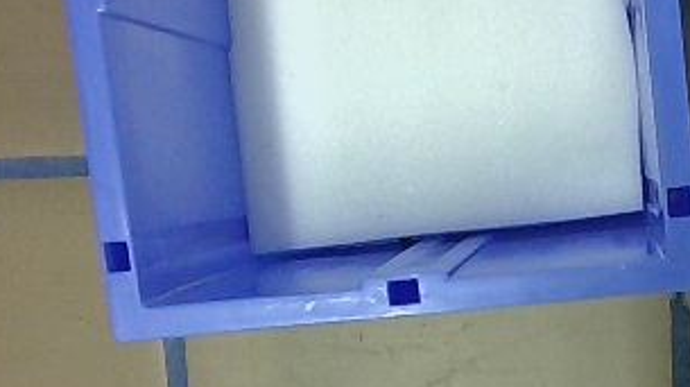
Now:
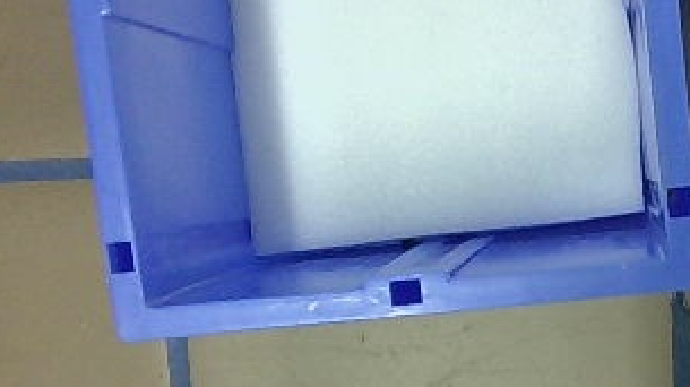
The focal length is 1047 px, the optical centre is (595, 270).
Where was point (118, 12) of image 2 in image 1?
[115, 9]
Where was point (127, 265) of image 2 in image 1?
[124, 265]
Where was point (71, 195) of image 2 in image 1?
[67, 193]
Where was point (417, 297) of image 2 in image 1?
[415, 297]
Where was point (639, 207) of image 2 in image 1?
[638, 206]
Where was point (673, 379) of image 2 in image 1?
[672, 378]
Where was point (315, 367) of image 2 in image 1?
[313, 366]
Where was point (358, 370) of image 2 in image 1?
[356, 368]
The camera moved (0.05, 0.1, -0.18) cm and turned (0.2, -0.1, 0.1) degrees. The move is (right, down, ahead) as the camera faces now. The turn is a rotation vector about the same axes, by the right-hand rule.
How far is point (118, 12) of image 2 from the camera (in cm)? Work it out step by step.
In image 1: (115, 9)
Lens distortion: small
With the camera's turn undone = (115, 9) rotated by (-0.2, 0.1, -0.1) degrees = (117, 14)
Disparity in y = 14 - 12 = 2 px, too small to triangulate
Depth ~ 36.0 cm
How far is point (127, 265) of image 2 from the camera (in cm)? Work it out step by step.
In image 1: (124, 265)
Lens distortion: small
With the camera's turn undone = (124, 265) rotated by (-0.2, 0.1, -0.1) degrees = (126, 269)
Disparity in y = 269 - 265 = 4 px, too small to triangulate
Depth ~ 35.5 cm
